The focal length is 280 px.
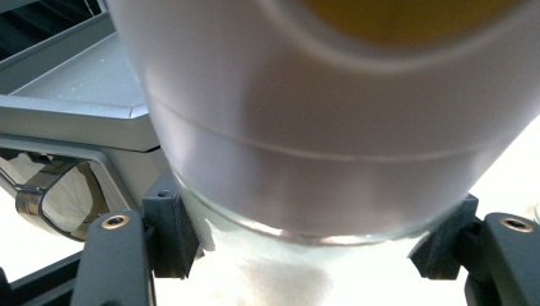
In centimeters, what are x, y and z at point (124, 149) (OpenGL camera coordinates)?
(-7.3, 0.2, -13.8)

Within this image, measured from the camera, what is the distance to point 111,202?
0.606 ft

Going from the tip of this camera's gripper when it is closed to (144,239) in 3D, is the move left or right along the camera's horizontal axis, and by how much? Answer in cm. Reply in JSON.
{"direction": "left", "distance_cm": 3.9}

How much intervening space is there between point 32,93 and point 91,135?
89 millimetres

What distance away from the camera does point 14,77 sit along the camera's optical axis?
0.184m

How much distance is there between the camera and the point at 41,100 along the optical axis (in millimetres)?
137

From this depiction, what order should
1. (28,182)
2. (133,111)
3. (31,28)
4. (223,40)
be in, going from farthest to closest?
(31,28) → (28,182) → (133,111) → (223,40)

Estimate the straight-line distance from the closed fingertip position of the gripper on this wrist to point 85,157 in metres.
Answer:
0.109

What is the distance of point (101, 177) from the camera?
0.169 metres

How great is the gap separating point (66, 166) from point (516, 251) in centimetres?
19.8

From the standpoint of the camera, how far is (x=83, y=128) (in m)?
0.134

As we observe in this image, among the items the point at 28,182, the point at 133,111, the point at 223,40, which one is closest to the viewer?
the point at 223,40

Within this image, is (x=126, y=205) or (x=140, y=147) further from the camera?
(x=126, y=205)

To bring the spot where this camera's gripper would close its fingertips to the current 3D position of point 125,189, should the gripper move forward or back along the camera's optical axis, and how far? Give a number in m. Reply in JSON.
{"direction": "forward", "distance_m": 0.045}

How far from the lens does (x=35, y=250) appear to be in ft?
0.750

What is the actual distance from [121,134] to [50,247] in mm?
175

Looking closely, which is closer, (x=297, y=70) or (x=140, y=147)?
(x=297, y=70)

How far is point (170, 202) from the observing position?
0.241 ft

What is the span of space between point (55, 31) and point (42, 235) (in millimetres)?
2131

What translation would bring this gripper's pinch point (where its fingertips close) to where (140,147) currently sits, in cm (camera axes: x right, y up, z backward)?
(-7.2, 1.0, -2.0)

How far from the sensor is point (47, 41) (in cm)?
20.4

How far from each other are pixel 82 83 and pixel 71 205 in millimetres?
83

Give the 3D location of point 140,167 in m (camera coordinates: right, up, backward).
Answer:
(-0.068, -0.007, -0.144)

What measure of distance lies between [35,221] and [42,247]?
0.346 feet

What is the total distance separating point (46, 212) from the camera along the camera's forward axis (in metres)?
0.159

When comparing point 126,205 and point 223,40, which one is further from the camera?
point 126,205

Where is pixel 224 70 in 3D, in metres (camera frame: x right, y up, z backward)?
(-0.007, 0.012, -0.041)
